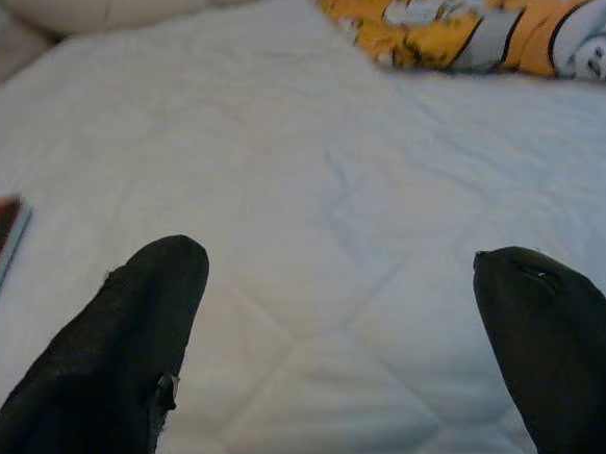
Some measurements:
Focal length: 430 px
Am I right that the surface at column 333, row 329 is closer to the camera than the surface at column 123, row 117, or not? yes
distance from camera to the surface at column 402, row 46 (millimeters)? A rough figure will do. 576 millimeters
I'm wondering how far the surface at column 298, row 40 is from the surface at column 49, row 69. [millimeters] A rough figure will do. 562 millimeters
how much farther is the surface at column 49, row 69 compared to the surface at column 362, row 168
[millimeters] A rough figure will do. 494 millimeters
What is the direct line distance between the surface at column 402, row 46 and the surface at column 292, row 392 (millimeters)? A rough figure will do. 480 millimeters
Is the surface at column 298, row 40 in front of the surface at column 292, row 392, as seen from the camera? no
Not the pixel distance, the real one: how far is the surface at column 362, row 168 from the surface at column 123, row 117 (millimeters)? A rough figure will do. 418 millimeters
